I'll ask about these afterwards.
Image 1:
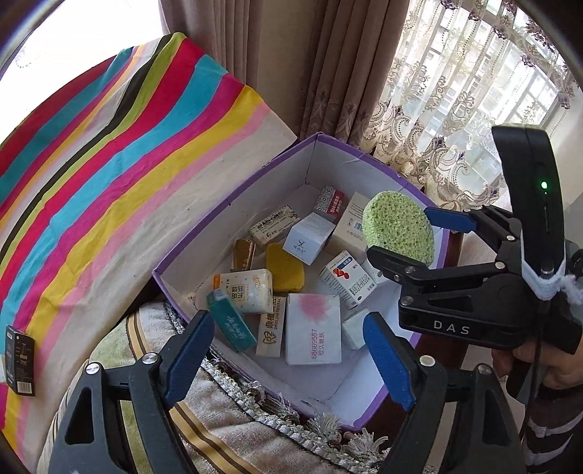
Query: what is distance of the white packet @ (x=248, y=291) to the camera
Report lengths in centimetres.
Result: approx. 25.9 cm
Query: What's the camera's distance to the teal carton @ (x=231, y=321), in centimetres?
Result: approx. 23.9 cm
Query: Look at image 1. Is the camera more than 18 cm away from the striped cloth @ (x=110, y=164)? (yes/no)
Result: yes
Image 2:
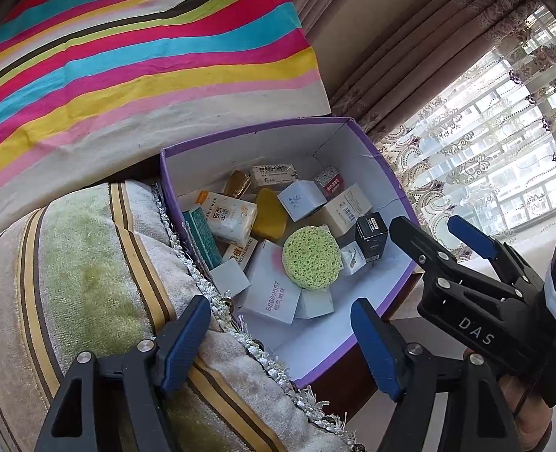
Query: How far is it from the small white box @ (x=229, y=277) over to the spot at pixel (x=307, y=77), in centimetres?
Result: approx. 32.2 cm
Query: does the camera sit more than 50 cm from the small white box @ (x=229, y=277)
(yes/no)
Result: no
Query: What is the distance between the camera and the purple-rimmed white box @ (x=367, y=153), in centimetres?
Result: approx. 35.2 cm
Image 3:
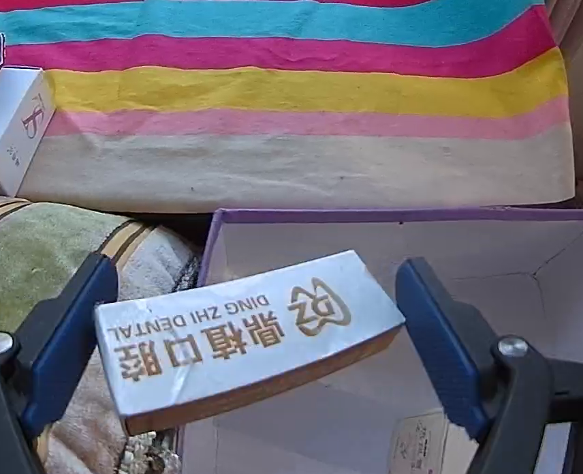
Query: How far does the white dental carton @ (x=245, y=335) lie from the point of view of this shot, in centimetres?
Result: approx. 9.9 cm
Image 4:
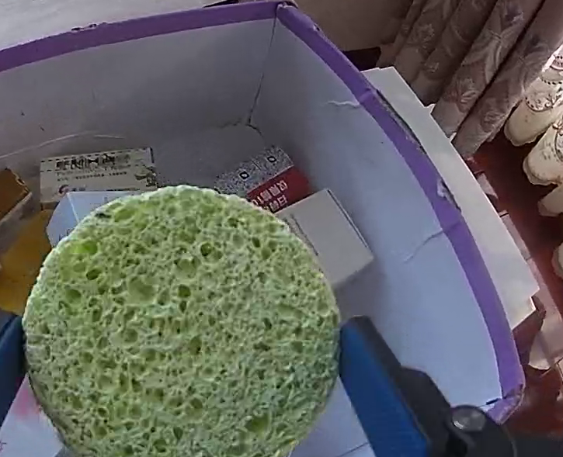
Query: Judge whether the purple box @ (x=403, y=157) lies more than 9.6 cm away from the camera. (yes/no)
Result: yes
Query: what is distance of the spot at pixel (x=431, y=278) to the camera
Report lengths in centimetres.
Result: approx. 23.4 cm
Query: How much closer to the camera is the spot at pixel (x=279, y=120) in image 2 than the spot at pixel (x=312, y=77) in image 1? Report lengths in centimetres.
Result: 47.0 cm
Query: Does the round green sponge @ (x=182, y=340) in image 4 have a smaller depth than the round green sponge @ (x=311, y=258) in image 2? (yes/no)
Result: yes
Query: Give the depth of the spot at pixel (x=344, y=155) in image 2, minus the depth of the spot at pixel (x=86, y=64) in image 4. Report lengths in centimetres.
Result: 15.8 cm
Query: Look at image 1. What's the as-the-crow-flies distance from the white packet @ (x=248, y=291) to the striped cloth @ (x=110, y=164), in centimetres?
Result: approx. 30.1 cm
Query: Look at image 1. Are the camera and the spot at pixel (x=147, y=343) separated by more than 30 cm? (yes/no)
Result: no
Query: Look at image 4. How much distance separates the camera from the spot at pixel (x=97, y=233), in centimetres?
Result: approx. 11.0 cm
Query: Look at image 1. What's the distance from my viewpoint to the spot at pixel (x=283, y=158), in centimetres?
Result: approx. 27.6 cm
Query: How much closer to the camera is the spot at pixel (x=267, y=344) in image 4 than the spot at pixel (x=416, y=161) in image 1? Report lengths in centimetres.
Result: 75.0 cm
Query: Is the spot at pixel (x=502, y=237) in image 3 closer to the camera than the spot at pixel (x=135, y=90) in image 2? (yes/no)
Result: no
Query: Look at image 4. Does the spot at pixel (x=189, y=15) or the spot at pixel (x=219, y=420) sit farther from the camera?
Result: the spot at pixel (x=189, y=15)
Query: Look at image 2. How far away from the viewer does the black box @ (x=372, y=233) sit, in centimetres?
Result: approx. 32.1 cm
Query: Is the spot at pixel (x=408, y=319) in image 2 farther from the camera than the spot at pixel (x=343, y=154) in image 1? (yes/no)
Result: yes
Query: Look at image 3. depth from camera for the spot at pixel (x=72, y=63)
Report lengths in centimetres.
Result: approx. 28.8 cm
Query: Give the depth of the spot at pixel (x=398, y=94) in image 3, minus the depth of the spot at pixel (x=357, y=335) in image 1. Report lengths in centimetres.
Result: 4.4 cm
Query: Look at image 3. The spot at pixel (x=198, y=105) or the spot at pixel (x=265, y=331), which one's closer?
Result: the spot at pixel (x=265, y=331)
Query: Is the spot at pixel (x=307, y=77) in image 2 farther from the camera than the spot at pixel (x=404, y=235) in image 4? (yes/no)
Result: yes
